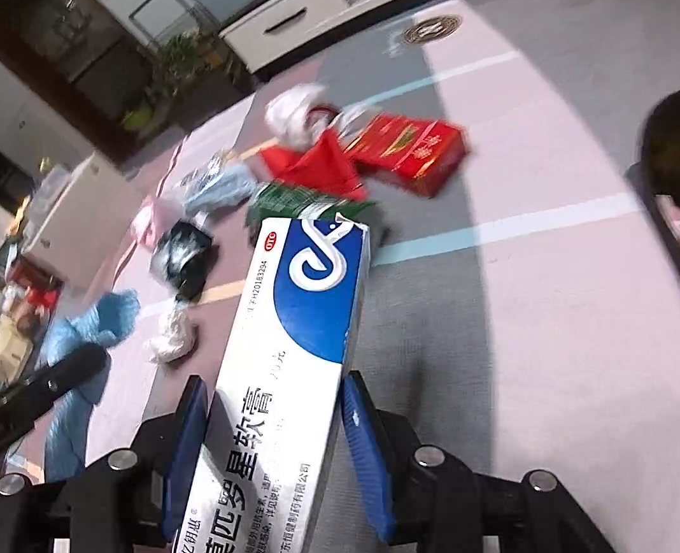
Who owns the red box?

The photo can't show that.

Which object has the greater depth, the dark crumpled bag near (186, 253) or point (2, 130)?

Point (2, 130)

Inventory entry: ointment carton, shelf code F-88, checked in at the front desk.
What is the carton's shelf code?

F-88

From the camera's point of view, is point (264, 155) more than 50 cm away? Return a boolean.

False

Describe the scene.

A gripper with dark jaws and blue pads holds a white and blue medicine box with Chinese text above a striped pink and grey surface. Behind it lie crumpled bags and wrappers in several colours, along with a red box. Furniture and a plant are visible in the background.

